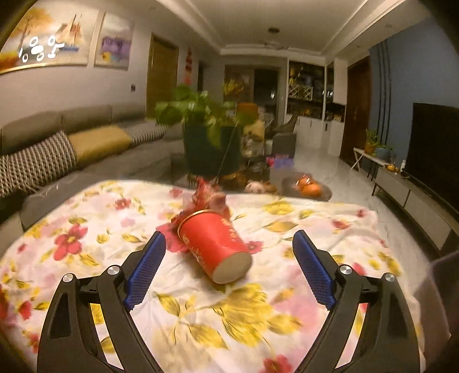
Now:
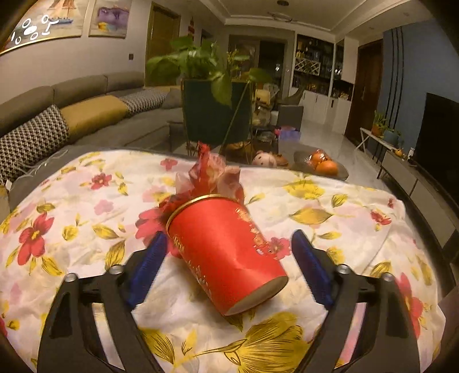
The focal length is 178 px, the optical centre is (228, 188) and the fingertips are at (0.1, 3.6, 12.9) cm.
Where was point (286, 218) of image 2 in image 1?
[261, 228]
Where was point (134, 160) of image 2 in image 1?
[147, 189]
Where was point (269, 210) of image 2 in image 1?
[249, 224]
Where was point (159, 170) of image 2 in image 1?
[169, 197]
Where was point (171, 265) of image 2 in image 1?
[180, 257]
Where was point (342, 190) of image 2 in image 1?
[311, 207]
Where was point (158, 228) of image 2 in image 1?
[170, 236]
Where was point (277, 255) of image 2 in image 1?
[251, 251]
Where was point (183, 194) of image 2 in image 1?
[188, 210]
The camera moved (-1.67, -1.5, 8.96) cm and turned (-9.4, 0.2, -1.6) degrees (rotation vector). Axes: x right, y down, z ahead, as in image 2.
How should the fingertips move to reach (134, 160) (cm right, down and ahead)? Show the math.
Same point in image 1: (147, 189)
Lens distortion: too large to triangulate
Estimated depth ≈ 28.0 cm
Right of the camera ≈ -16.7 cm
Down from the camera ≈ -4.9 cm
From the fingertips = (right, down, depth) − fingertips = (-16.7, -4.9, 28.0) − (0.1, 3.6, 12.9) = (-16.8, -8.5, 15.1) cm
If I closed now, would that point be between the fingertips? no
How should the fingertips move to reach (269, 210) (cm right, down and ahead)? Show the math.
Same point in image 1: (249, 224)
Lens distortion: small
Without the rotation = (249, 224) rotated by (9.4, -0.2, 1.6) degrees = (247, 195)
Disparity in x = 247 − 269 = -22 px
Pixels from centre = 247 − 228 = 19 px
Depth = (focal length × move right − pixels from centre × move ahead) / disparity = (178 × (-1.67) − 19 × 8.96) / (-22) = (-297.26 − 170.24) / (-22) = -467.5 / (-22) = 21.2 cm
Right of the camera = (x − centre x) × depth / focal length = (269 − 228) × 21.2 / 178 = 4.9 cm
Down from the camera = (y − centre y) × depth / focal length = (210 − 188) × 21.2 / 178 = 2.6 cm
From the fingertips = (right, down, depth) − fingertips = (4.9, 2.6, 21.2) − (0.1, 3.6, 12.9) = (4.8, -1.0, 8.3) cm
If I closed now, would that point be between the fingertips? no
